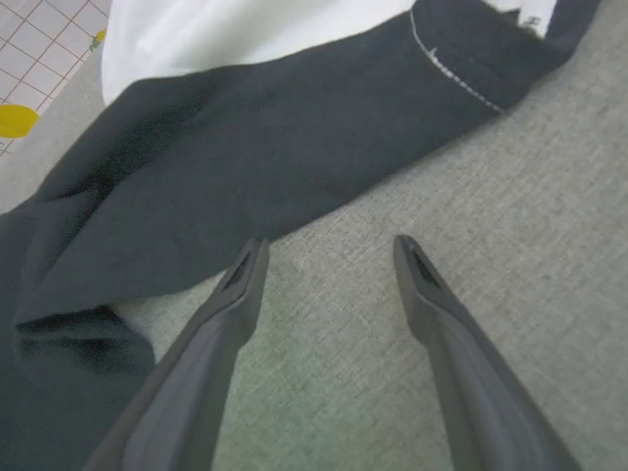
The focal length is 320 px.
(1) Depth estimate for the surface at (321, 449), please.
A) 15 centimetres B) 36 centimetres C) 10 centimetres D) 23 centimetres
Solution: C
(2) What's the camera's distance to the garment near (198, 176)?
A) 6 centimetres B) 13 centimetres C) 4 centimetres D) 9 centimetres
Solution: B
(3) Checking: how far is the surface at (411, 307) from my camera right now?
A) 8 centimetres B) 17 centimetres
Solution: A
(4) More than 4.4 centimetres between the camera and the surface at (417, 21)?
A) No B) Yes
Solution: B
